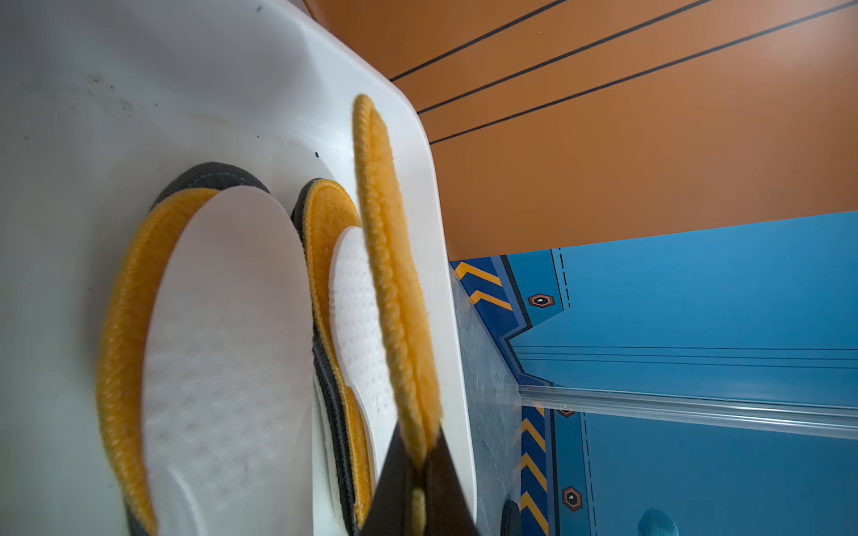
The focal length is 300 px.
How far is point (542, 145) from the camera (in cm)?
31.8
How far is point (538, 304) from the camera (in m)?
0.554
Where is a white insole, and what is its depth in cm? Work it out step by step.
Pixel: (228, 369)
Endpoints: (145, 361), (311, 361)
Span in pixels = 311 - 145 = 166 px
Actual span ~ 6.7 cm
Distance from the camera = focal length * actual span / span in pixels = 300 * 6.7 / 166 = 12.1 cm
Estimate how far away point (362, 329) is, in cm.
20.3
